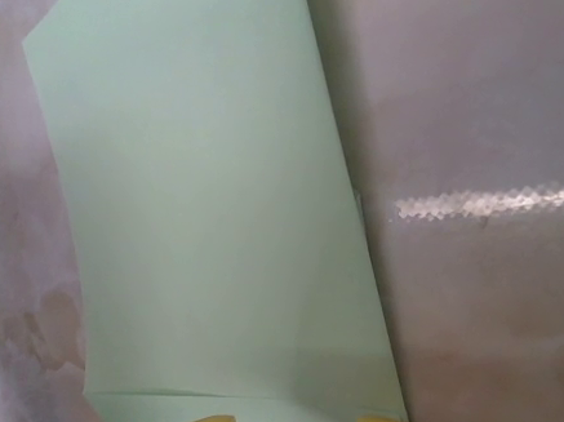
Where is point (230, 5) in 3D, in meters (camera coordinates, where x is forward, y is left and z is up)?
(0.098, 0.010, 0.038)

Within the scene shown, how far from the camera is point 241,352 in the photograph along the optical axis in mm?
106

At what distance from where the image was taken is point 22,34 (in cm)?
15.2

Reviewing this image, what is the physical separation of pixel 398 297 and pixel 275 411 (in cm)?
3.8

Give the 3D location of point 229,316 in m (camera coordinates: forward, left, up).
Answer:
(0.107, 0.011, -0.022)

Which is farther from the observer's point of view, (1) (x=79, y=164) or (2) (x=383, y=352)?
(1) (x=79, y=164)

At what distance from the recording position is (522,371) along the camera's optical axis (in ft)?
0.233

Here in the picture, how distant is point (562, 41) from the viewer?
0.213 feet

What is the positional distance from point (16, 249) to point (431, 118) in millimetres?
151

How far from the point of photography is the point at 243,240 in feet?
0.333

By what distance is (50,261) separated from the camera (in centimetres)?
15.8

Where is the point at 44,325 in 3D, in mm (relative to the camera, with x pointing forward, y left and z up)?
(166, 78, -38)

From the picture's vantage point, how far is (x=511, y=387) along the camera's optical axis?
0.072 m

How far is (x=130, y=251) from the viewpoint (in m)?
0.127

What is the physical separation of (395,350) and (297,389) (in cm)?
2.4

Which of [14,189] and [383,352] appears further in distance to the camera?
[14,189]

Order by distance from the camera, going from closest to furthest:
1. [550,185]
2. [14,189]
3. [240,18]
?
[550,185] → [240,18] → [14,189]

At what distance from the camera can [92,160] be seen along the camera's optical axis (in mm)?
134

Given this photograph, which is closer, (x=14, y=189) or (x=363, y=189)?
(x=363, y=189)

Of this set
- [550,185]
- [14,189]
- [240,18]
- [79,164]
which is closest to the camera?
[550,185]

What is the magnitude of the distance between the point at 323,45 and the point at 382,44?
11 millimetres
